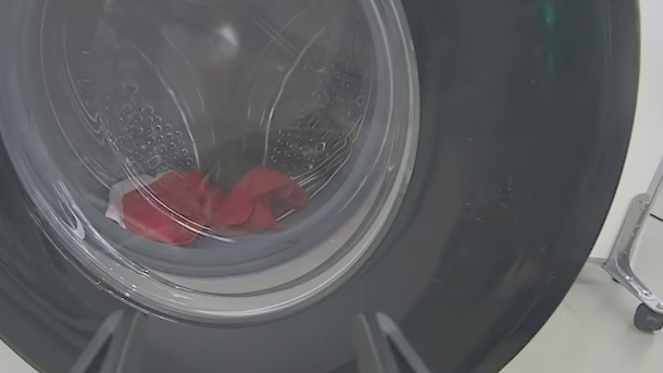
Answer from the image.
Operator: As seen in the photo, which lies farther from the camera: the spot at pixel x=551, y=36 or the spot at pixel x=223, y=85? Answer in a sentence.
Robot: My answer is the spot at pixel x=223, y=85.
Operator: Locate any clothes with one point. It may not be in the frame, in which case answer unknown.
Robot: x=204, y=203
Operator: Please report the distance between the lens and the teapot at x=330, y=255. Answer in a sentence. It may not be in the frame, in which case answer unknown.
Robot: unknown
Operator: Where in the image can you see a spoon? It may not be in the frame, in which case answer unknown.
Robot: unknown
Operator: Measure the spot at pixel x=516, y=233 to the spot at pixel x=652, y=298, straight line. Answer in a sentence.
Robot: It comes to 1035mm.
